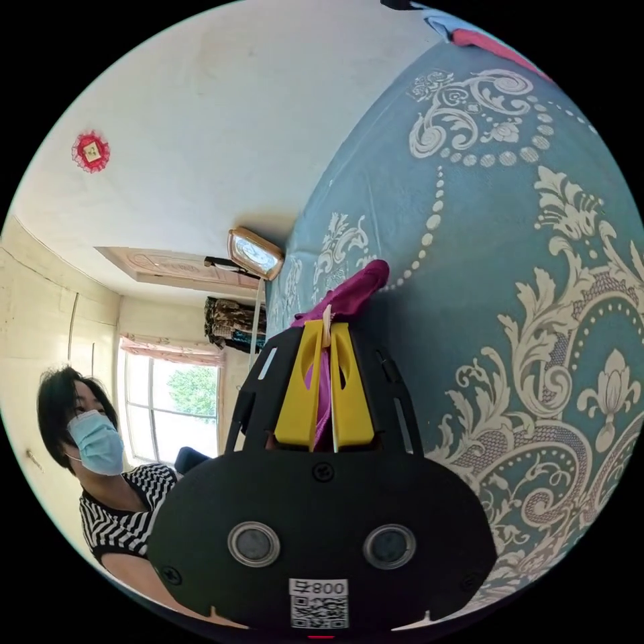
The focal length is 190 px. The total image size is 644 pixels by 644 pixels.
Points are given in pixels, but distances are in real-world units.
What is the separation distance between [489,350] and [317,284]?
479 mm

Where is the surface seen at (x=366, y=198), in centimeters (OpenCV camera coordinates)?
(8.7, -27.0, 33.5)

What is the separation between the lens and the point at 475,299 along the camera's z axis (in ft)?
0.464

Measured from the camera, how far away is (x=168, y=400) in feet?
9.770

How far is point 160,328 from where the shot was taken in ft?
9.361

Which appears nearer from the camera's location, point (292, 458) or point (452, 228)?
point (292, 458)

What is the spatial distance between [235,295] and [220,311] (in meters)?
0.354

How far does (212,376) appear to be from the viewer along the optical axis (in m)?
3.329

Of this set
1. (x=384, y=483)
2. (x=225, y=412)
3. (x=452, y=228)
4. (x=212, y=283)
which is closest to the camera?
(x=384, y=483)

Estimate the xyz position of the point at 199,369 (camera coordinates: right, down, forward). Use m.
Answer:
(-2.530, 0.846, 3.244)

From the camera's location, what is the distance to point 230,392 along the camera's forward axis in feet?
10.929

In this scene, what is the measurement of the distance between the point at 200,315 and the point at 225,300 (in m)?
1.025

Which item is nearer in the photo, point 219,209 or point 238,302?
point 219,209

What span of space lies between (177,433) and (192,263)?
3752 mm

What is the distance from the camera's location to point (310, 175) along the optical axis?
62.9cm

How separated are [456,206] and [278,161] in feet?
2.424

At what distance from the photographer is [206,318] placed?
2.595 meters

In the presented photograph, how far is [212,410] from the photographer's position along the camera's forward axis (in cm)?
329.7

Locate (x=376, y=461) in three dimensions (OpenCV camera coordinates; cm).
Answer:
(1.6, 4.1, 4.7)

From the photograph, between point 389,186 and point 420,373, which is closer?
point 420,373

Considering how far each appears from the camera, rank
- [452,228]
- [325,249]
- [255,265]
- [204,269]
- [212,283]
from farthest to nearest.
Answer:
1. [212,283]
2. [204,269]
3. [255,265]
4. [325,249]
5. [452,228]

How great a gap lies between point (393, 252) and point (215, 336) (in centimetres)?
301.5

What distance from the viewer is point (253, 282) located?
2.264 metres
